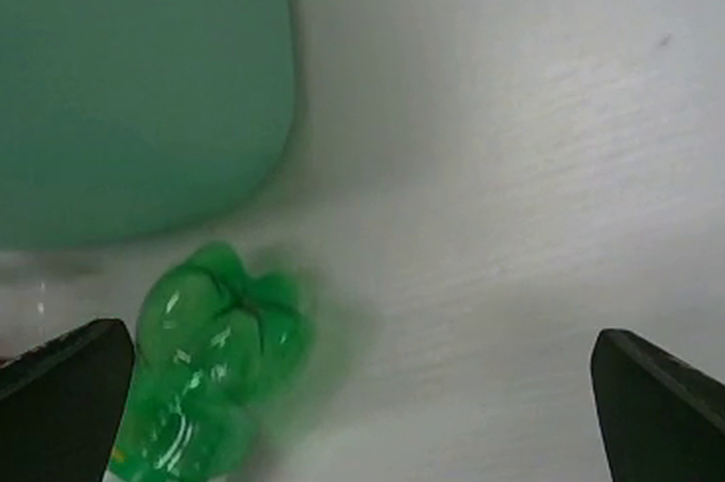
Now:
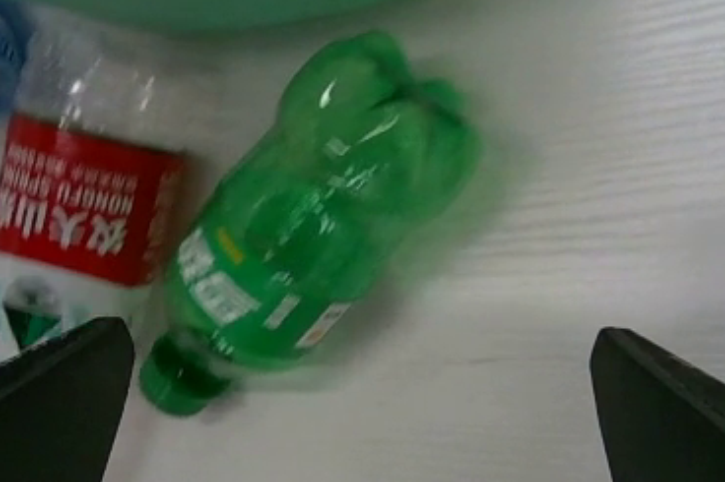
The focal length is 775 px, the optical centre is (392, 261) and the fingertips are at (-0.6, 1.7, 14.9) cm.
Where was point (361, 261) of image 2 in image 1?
[226, 441]
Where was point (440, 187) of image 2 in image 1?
[280, 373]
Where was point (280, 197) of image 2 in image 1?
[145, 403]
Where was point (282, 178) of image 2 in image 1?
[144, 387]
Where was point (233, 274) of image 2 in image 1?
[117, 471]
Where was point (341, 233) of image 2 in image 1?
[201, 425]
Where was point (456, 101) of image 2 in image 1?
[289, 290]
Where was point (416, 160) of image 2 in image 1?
[254, 356]
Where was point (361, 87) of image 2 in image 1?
[199, 303]
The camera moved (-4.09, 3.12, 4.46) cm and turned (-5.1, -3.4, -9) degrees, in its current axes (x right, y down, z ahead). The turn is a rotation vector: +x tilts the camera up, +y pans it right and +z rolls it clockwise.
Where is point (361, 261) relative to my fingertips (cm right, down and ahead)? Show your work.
Match in image 1: (226, 441)
Lens distortion: small
Corrected for the turn = (226, 441) rotated by (5.1, 3.4, 9) degrees = (256, 344)
Parallax in x = 256 - 361 = -105 px
Pixels from centre = 256 - 392 = -136 px
Depth = (focal length × move right - pixels from centre × move ahead) / parallax = (775 × (-4.09) - (-136) × 4.46) / (-105) = (-3169.75 - (-606.56)) / (-105) = -2563.19 / (-105) = 24.4 cm
Right of the camera = (x - centre x) × depth / focal length = (361 - 392) × 24.4 / 775 = -1.0 cm
Down from the camera = (y - centre y) × depth / focal length = (261 - 261) × 24.4 / 775 = 0.0 cm
Offset = (right, down, depth) - fingertips = (-1.0, 0.0, 24.4) - (-0.6, 1.7, 14.9) = (-0.4, -1.7, 9.5) cm
If I closed now, would that point be between the fingertips? no
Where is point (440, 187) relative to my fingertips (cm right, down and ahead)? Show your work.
Match in image 1: (280, 373)
Lens distortion: small
Corrected for the turn = (280, 373) rotated by (5.1, 3.4, 9) degrees = (317, 288)
Parallax in x = 317 - 440 = -123 px
Pixels from centre = 317 - 392 = -75 px
Depth = (focal length × move right - pixels from centre × move ahead) / parallax = (775 × (-4.09) - (-75) × 4.46) / (-123) = (-3169.75 - (-334.5)) / (-123) = -2835.25 / (-123) = 23.1 cm
Right of the camera = (x - centre x) × depth / focal length = (440 - 392) × 23.1 / 775 = 1.4 cm
Down from the camera = (y - centre y) × depth / focal length = (187 - 261) × 23.1 / 775 = -2.2 cm
Offset = (right, down, depth) - fingertips = (1.4, -2.2, 23.1) - (-0.6, 1.7, 14.9) = (2.0, -3.9, 8.2) cm
If I closed now, would that point be between the fingertips? no
